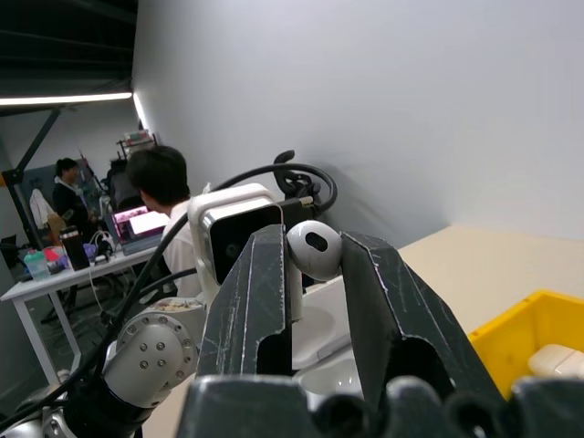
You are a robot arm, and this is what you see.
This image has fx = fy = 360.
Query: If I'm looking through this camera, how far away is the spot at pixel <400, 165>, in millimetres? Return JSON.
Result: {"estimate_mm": 944}
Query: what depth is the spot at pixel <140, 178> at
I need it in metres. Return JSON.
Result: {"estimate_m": 1.202}
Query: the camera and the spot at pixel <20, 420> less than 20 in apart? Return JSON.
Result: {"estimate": true}
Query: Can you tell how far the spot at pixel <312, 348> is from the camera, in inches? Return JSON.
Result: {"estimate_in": 21.0}
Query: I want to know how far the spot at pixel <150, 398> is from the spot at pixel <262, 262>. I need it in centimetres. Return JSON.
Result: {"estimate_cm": 24.9}
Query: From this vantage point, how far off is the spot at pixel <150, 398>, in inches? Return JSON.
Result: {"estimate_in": 10.5}
